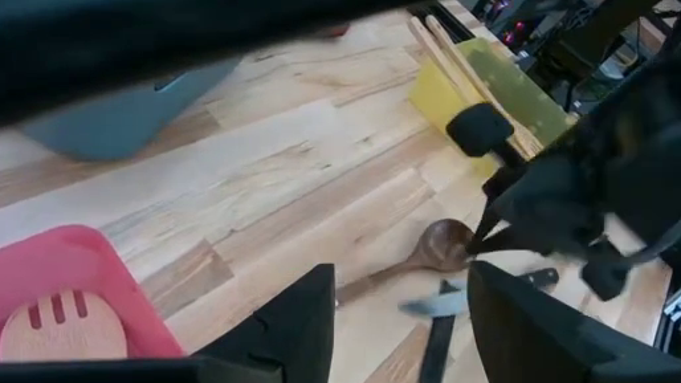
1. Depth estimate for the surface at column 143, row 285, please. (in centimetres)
32 centimeters
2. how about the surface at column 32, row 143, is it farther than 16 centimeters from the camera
yep
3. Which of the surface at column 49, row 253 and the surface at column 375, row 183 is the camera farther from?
the surface at column 375, row 183
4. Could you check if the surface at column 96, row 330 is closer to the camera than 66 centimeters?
yep
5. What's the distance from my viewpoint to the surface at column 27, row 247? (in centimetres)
24 centimeters
